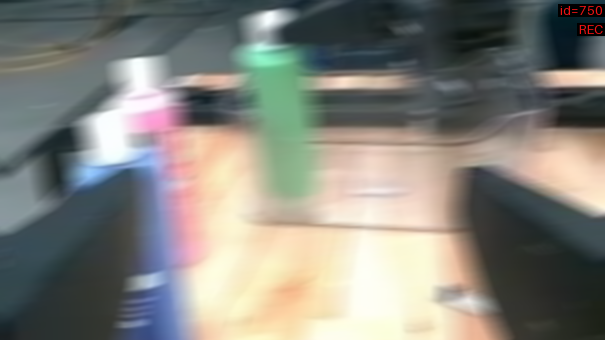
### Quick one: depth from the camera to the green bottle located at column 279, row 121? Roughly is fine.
48 centimetres

